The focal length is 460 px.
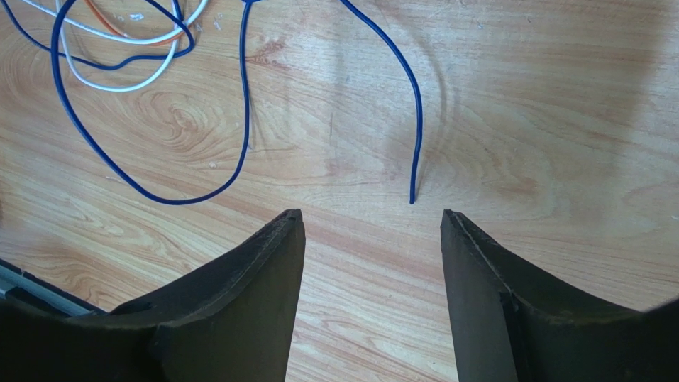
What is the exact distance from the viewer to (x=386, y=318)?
20.9 cm

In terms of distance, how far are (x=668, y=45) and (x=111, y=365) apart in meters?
0.14

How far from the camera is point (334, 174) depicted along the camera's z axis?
7.51 inches

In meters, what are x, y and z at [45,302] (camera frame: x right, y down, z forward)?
(-0.243, 0.092, 0.401)

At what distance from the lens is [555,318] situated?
0.06 meters

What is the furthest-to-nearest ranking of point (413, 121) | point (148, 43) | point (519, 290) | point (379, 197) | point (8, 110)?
point (8, 110) → point (148, 43) → point (379, 197) → point (413, 121) → point (519, 290)

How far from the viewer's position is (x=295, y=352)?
0.25m

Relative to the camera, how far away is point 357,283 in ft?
0.69

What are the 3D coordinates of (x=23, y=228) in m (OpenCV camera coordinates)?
(-0.235, 0.027, 0.359)

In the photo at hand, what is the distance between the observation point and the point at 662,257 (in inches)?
5.44

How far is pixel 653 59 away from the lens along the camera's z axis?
0.12 metres

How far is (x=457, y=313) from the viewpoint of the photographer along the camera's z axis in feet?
0.39

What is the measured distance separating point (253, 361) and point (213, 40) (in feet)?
0.48

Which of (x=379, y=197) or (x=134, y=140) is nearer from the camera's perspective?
(x=379, y=197)

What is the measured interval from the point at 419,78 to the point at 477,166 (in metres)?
0.04

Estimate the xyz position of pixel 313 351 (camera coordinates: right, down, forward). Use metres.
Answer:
(-0.013, 0.084, 0.245)

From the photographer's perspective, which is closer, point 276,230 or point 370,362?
point 276,230

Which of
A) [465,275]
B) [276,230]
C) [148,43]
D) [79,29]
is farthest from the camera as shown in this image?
[79,29]

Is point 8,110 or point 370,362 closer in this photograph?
point 370,362

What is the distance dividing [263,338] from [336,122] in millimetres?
99

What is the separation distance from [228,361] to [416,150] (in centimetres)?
10.8

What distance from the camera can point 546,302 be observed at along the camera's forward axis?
74 mm

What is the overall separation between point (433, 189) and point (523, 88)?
0.05 metres
